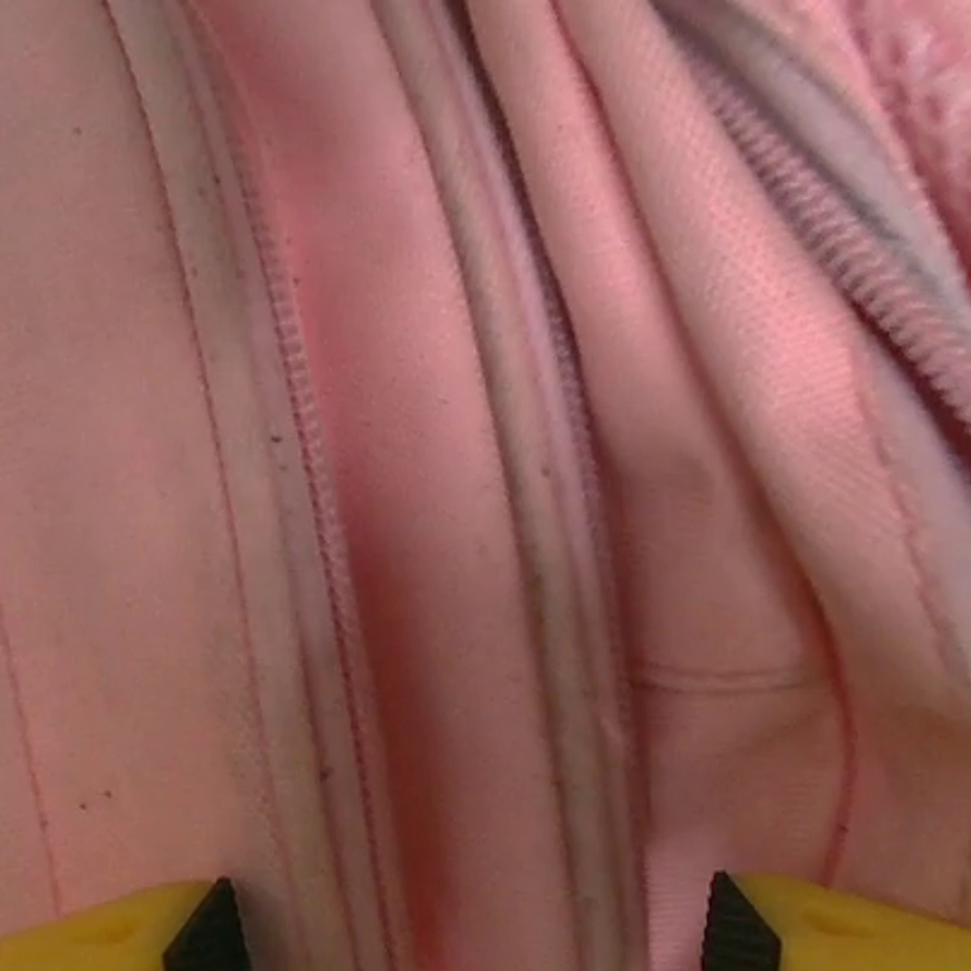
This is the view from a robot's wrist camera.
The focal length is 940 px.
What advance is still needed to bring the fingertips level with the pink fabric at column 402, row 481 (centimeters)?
Around 1.6 cm forward.
